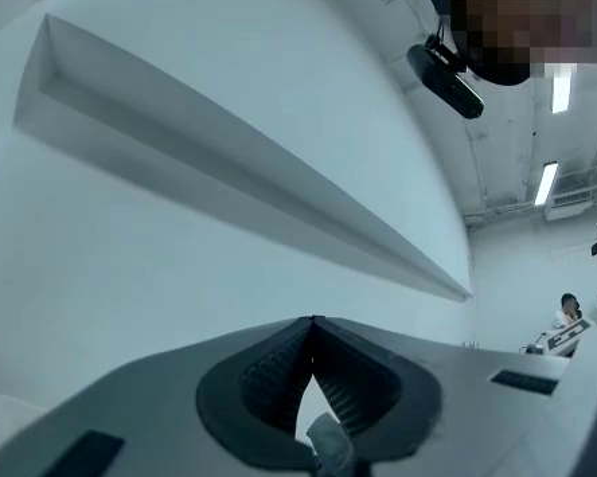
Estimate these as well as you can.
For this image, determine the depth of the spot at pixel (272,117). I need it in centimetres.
approx. 35.7 centimetres
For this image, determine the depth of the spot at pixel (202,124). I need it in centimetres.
approx. 33.4 centimetres
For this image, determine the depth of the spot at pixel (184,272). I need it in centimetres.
approx. 37.4 centimetres
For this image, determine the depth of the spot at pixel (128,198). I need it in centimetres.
approx. 31.2 centimetres
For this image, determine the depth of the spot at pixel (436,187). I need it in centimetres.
approx. 144.0 centimetres
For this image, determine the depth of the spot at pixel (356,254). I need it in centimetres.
approx. 77.9 centimetres
